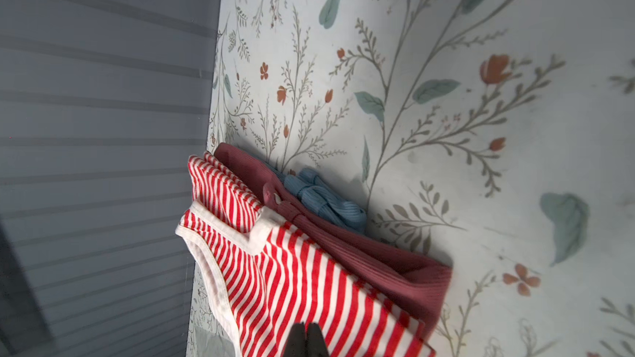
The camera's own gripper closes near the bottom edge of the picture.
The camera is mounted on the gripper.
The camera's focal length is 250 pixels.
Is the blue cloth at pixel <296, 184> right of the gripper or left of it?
left

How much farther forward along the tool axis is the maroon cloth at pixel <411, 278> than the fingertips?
3.9 centimeters

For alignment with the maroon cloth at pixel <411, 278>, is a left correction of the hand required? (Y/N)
N

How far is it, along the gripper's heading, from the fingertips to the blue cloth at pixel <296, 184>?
11.8 centimeters

